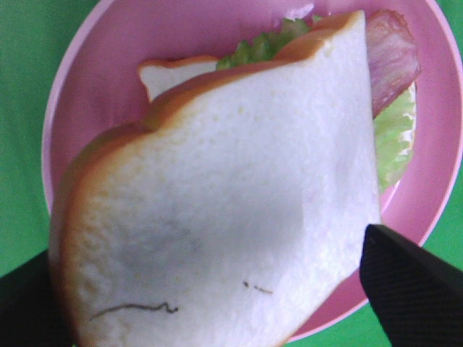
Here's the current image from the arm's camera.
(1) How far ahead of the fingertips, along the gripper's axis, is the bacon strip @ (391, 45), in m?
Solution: 0.07 metres
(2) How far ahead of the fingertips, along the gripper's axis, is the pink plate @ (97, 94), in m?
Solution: 0.05 metres
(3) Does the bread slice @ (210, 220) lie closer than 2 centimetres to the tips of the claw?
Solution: no
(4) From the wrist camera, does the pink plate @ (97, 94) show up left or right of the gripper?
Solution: left
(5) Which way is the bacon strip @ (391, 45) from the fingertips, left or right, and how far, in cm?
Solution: right 7 centimetres
